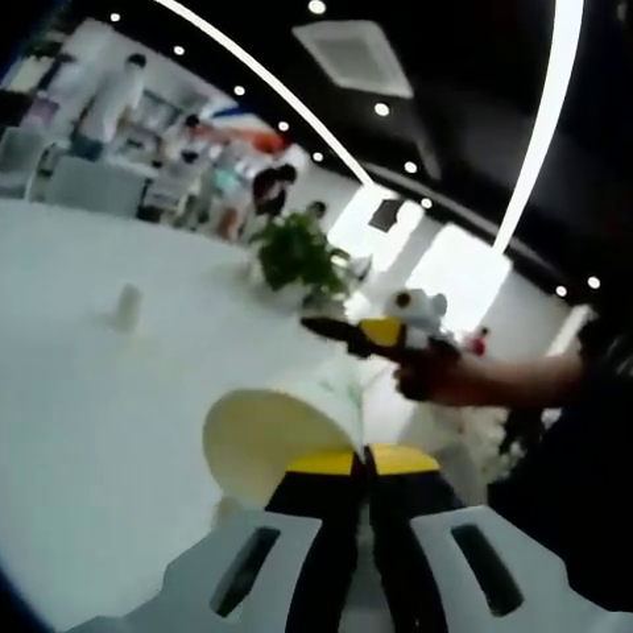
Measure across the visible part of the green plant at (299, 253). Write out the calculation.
Actual size ≈ 31.2 cm
Edge pixels: (257, 252), (348, 256)
Apparent size = √((348 - 257)² + (256 - 252)²) = 91 px
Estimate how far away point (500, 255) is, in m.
4.999
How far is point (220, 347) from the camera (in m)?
0.526
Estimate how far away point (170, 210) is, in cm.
225.7
